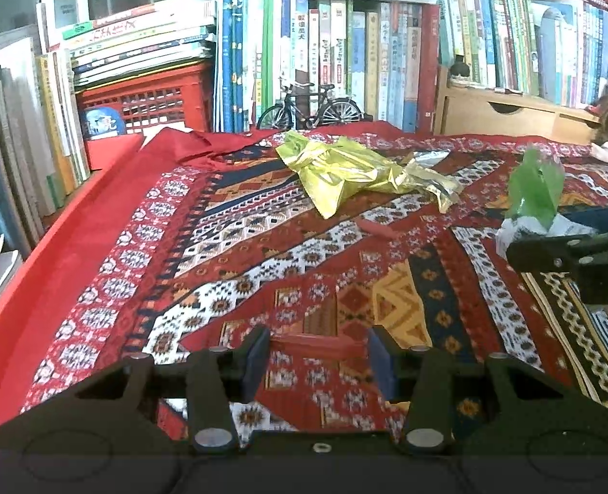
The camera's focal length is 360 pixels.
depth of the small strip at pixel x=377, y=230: 0.33 m
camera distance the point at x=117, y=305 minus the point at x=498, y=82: -0.30 m
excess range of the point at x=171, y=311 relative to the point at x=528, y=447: 0.21 m
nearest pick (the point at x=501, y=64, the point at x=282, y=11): the point at x=282, y=11
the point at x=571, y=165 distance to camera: 0.48 m
